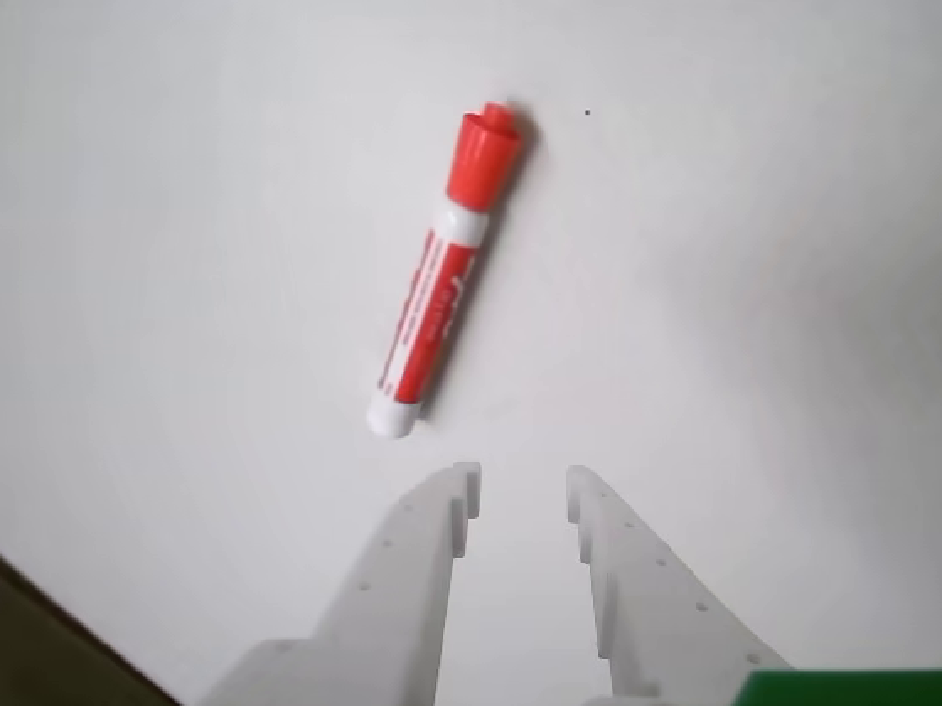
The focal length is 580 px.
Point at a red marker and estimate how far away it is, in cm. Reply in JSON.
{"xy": [487, 145], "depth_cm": 16.6}
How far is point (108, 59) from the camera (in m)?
0.195
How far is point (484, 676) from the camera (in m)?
0.317
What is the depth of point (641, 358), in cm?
20.8
